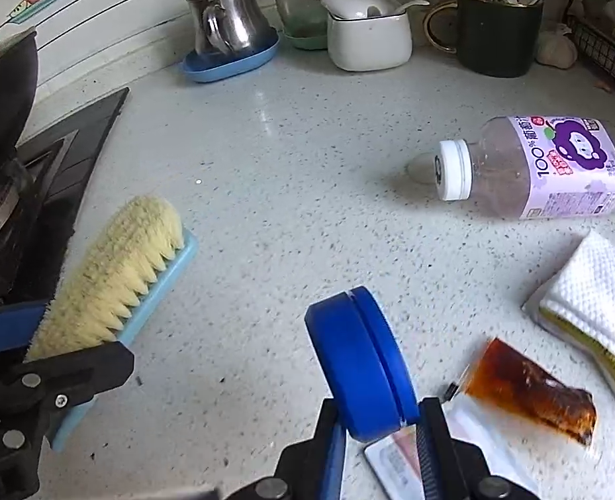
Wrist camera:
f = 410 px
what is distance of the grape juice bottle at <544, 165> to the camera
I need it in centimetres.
20.6

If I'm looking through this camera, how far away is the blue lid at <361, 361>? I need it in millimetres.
102

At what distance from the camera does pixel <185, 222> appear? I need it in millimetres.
308

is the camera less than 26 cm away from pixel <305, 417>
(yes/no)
Yes.

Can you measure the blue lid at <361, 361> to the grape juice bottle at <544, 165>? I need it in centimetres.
18.2

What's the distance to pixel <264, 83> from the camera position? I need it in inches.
16.7

